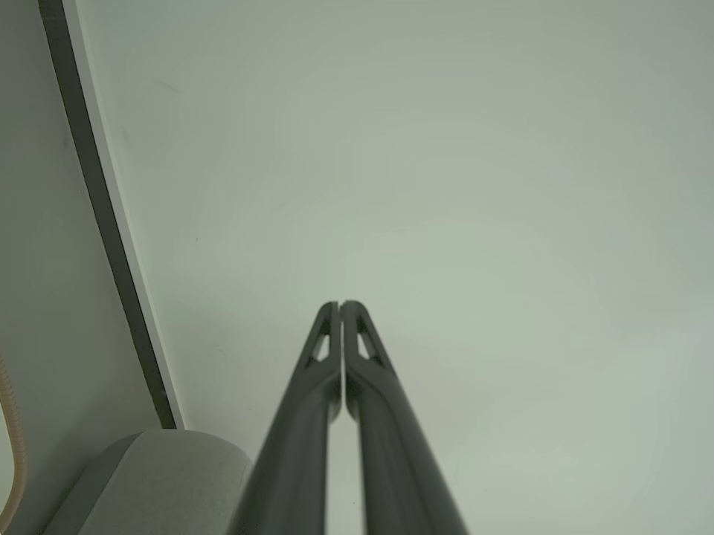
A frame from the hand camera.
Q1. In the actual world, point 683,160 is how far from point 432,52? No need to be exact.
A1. 20 in

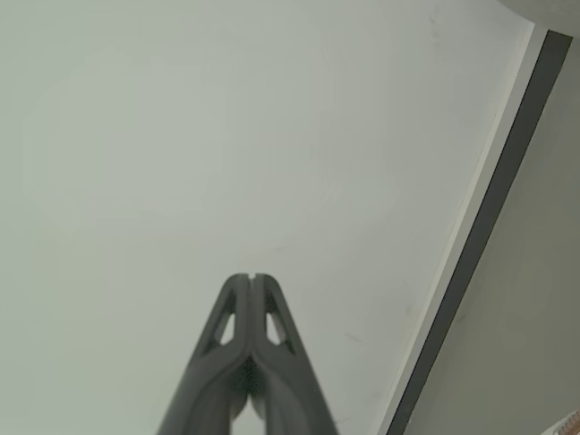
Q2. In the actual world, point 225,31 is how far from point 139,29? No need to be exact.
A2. 5 in

